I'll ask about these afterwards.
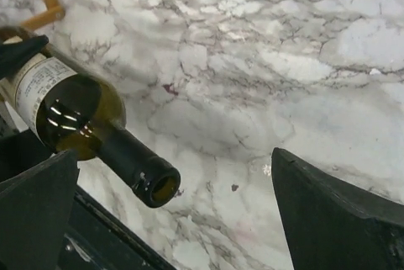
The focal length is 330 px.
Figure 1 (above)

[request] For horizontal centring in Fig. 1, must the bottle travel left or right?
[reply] Right
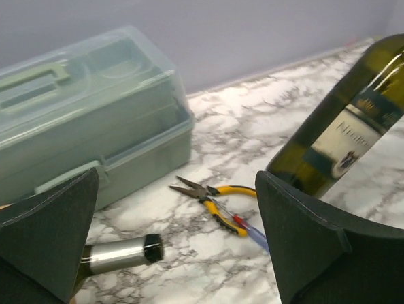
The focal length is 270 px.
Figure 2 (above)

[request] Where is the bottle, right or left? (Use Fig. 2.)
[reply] Right
